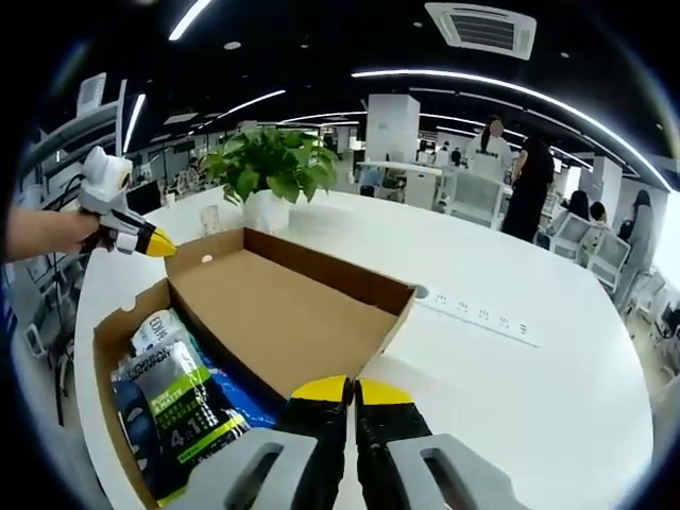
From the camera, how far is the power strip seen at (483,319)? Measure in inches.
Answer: 12.9
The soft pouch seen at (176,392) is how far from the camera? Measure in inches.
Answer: 5.2
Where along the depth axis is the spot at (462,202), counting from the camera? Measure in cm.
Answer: 178.9
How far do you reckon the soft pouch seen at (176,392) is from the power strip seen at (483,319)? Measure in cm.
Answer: 42.7
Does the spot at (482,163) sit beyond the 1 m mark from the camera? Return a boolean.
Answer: true
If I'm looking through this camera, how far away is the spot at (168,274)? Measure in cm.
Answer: 24.7
